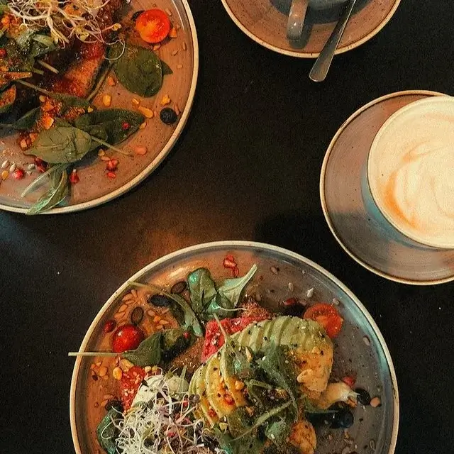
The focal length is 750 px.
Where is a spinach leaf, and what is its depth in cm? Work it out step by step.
Location: (279, 371)
Edges: (267, 345), (296, 415)
Apparent span = sqrt((296 - 267)**2 + (415 - 345)**2) = 76 px
True span ~ 5.8 cm
Distance from the camera = focal length * true span / apparent span = 750 * 5.8 / 76 = 57.2 cm
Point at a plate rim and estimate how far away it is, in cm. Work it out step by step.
Location: (234, 245)
Edges: (95, 316), (379, 330)
Apparent span = sqrt((379 - 95)**2 + (330 - 316)**2) = 284 px
True span ~ 23.7 cm
Distance from the camera = focal length * true span / apparent span = 750 * 23.7 / 284 = 62.6 cm
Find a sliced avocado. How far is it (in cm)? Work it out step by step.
Location: (216, 389)
Edges: (209, 359), (223, 416)
Apparent span = sqrt((223 - 209)**2 + (416 - 359)**2) = 59 px
True span ~ 4.5 cm
Distance from the camera = focal length * true span / apparent span = 750 * 4.5 / 59 = 57.2 cm
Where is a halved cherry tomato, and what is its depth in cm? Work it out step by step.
Location: (325, 318)
Edges: (311, 306), (340, 329)
Apparent span = sqrt((340 - 311)**2 + (329 - 306)**2) = 37 px
True span ~ 3.1 cm
Distance from the camera = focal length * true span / apparent span = 750 * 3.1 / 37 = 62.8 cm
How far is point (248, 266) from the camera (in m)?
0.63
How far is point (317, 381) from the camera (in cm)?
58.2
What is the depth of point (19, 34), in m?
0.63
